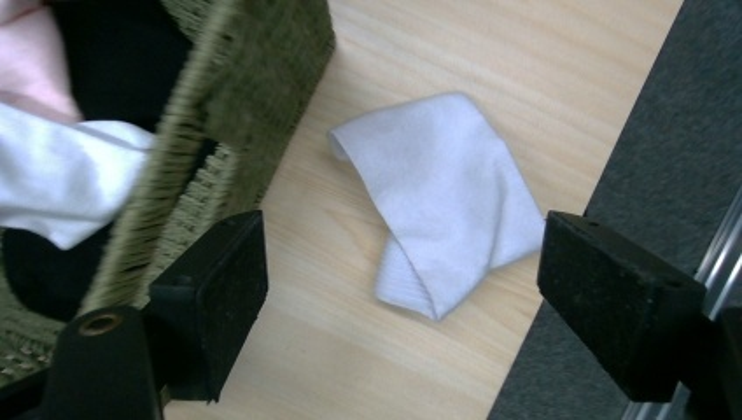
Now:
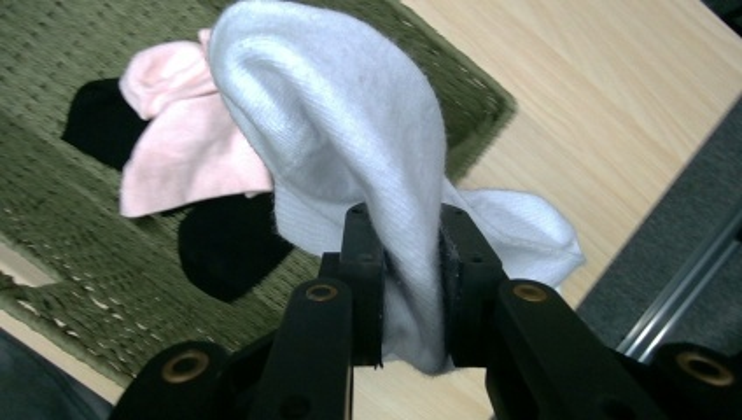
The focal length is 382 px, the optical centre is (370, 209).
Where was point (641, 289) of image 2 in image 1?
[703, 209]
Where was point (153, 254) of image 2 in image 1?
out of view
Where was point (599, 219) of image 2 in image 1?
[579, 92]
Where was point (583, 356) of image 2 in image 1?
on the gripper
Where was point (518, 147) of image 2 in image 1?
[432, 22]
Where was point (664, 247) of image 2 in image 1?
[719, 154]
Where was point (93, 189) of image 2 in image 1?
out of view
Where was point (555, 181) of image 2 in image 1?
[498, 54]
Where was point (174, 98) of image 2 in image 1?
out of view
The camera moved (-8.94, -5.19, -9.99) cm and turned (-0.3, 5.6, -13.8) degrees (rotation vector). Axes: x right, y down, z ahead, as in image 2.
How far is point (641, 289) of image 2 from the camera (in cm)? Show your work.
Match in image 1: (703, 209)
Lens distortion: small
With the camera's turn undone = (703, 209) rotated by (0.3, -5.6, 13.8) degrees = (634, 276)
Disparity in y = 276 − 289 = -13 px
Pixels from centre = 276 − 209 = 67 px
Depth = (focal length × move down − pixels from centre × move ahead) ÷ disparity = (382 × (-5.19) − 67 × (-9.99)) ÷ (-13) = (-1982.58 − (-669.33)) ÷ (-13) = -1313.25 ÷ (-13) = 101.0 cm
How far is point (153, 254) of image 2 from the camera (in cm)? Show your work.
Match in image 1: out of view, so can't triangulate
Depth by eye ≈ 31.2 cm
